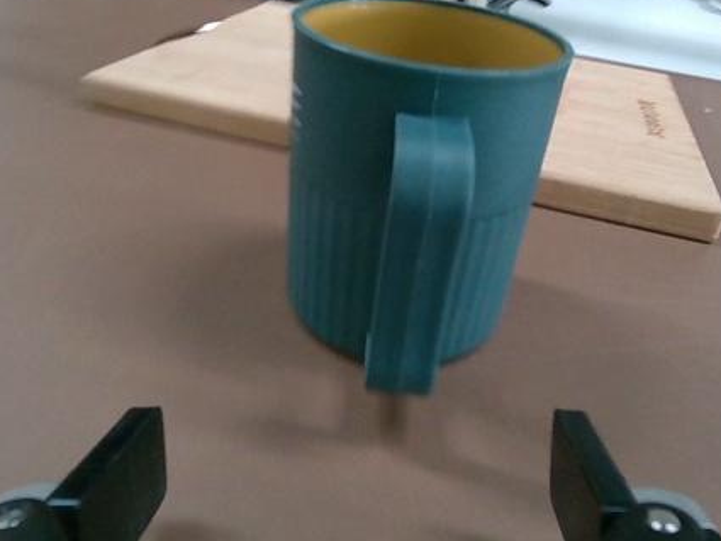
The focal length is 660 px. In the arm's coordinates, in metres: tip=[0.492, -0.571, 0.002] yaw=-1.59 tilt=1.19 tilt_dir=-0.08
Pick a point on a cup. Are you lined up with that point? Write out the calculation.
Cup: pixel (419, 167)
Going straight down, the gripper lands at: (354, 468)
Error right in the picture ≈ 0.007 m
Error up in the picture ≈ 0.016 m
Picture right, in the arm's axes = (cos(yaw), sin(yaw)) = (cos(-1.59), sin(-1.59)) = (-0.019, -1.000)
Picture up, in the arm's axes = (-sin(yaw), cos(yaw)) = (1.000, -0.019)
Move = error right * picture right + error up * picture up = 0.007 * (-0.019, -1.000) + 0.016 * (1.000, -0.019) = (0.016, -0.007) m
Target = tip + move = (0.492, -0.571) + (0.016, -0.007) = (0.508, -0.578) m
Length of the move = sqrt(0.016^2 + (-0.007)^2) = 0.017 m
Lined up (within 0.02 m)? 0.017 < 0.02, so yes
